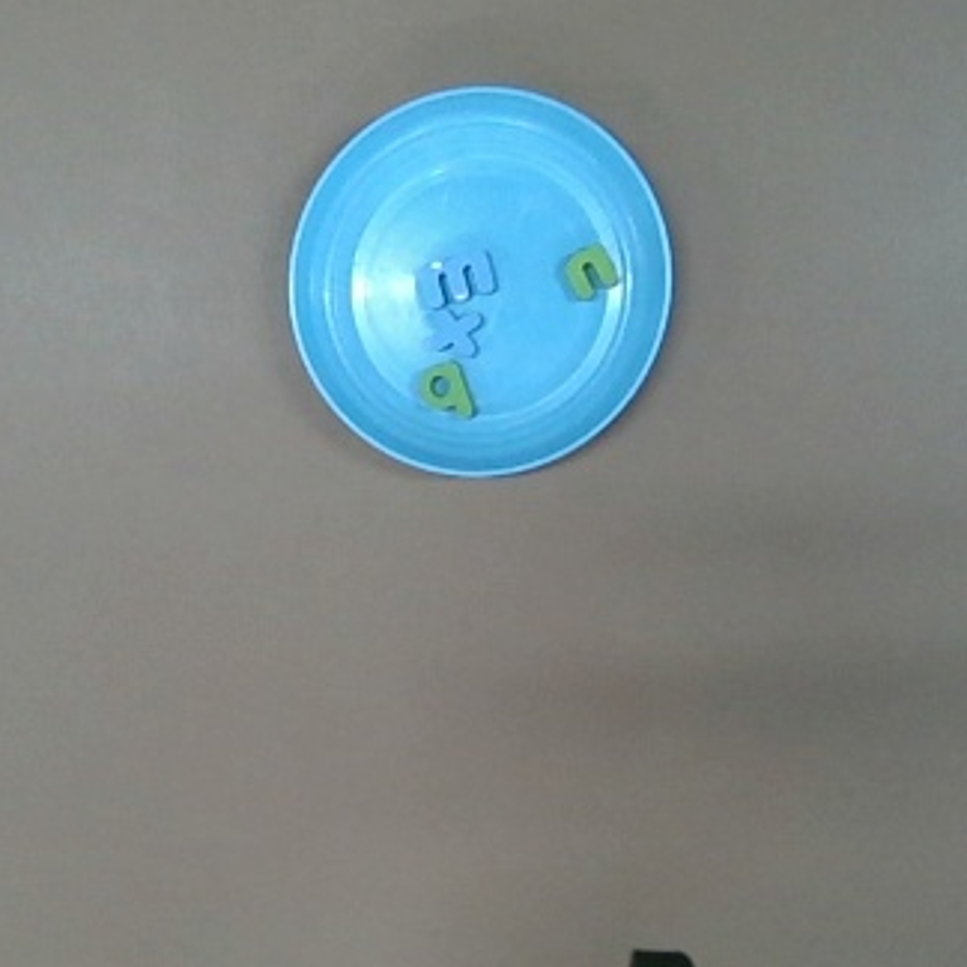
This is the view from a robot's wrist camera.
Hey, how wide's the blue plate located at column 380, row 401, in cm? Digits only. -> 20.0
what is distance of the blue plate located at column 380, row 401 to the camera
I need it in cm. Digits only. -> 63.4
